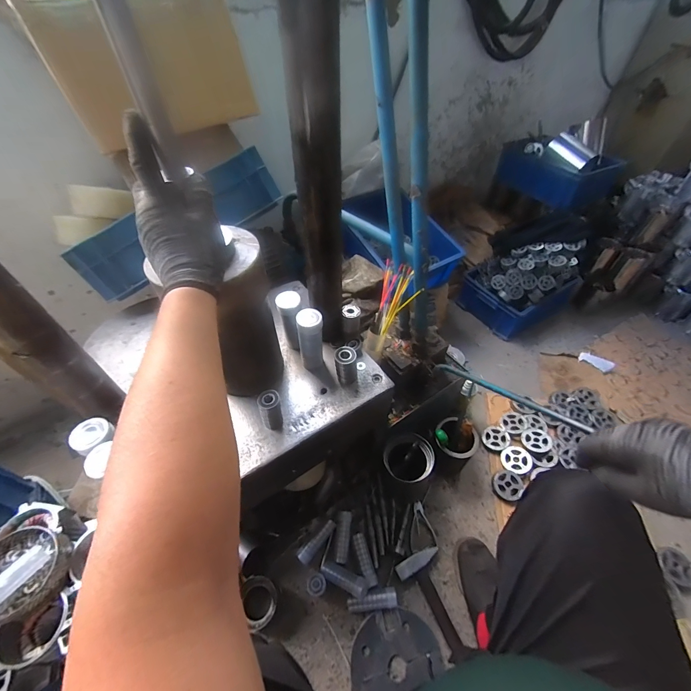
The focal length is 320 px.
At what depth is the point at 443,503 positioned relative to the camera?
87.3 centimetres

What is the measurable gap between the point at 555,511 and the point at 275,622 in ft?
2.17

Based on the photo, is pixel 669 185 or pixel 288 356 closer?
pixel 288 356

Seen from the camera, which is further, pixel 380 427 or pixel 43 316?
pixel 380 427

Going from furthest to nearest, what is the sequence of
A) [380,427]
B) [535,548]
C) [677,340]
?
1. [677,340]
2. [380,427]
3. [535,548]

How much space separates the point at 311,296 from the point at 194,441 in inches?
15.85

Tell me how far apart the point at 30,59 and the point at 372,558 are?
1202 mm

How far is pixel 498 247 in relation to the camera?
47.03 inches

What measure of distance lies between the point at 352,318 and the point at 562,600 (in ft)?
1.63

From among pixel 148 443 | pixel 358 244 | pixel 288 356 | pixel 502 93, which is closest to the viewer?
pixel 148 443

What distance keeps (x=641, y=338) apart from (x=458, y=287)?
73.7 centimetres

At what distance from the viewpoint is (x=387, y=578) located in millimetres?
748

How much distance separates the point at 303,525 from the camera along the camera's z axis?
82.1cm

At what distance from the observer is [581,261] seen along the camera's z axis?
134.5 centimetres

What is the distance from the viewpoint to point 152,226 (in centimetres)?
32.4

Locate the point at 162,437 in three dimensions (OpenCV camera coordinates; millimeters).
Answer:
(-122, 61, 212)

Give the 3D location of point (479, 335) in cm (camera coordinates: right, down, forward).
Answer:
(54.5, -4.2, 129.6)

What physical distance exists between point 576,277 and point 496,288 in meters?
0.36

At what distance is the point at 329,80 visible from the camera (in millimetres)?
358

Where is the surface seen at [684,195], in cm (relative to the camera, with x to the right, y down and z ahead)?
(128.7, -56.8, 121.0)

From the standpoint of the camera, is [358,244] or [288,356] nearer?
[288,356]

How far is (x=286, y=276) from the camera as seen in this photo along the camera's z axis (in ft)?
3.26

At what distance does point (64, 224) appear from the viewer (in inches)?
26.44
